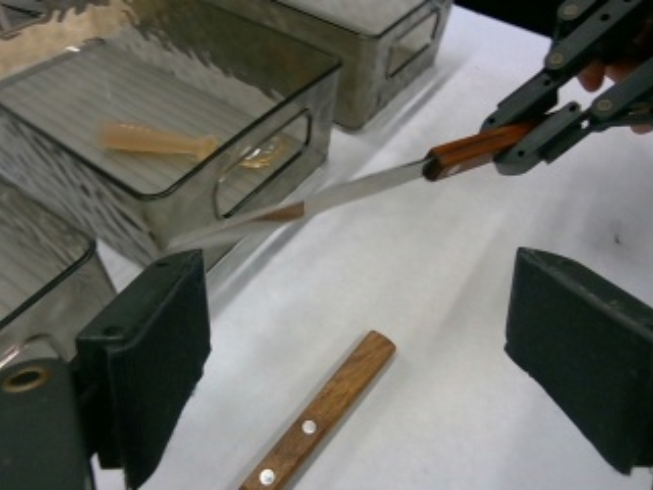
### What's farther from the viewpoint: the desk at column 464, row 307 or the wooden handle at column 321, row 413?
desk

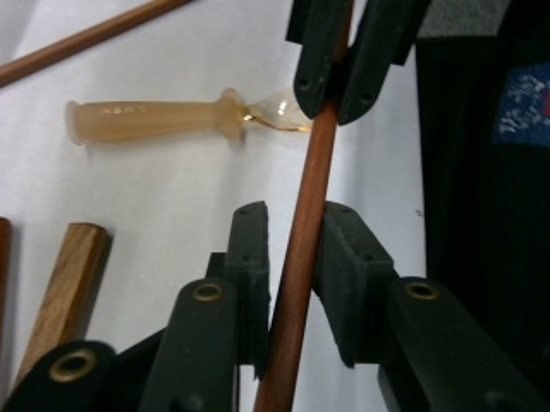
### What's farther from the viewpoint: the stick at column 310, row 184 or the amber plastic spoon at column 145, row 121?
amber plastic spoon

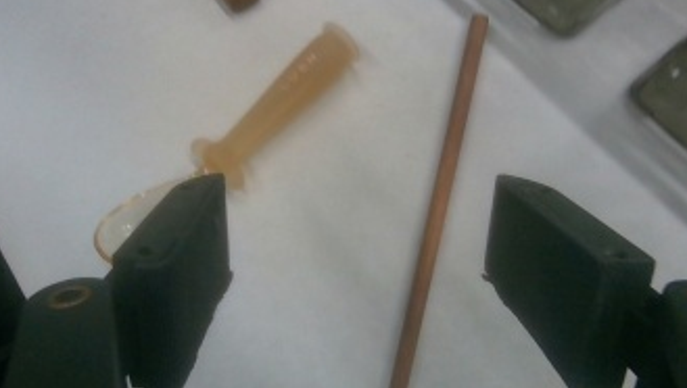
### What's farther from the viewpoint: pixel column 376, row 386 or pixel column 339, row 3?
pixel column 339, row 3

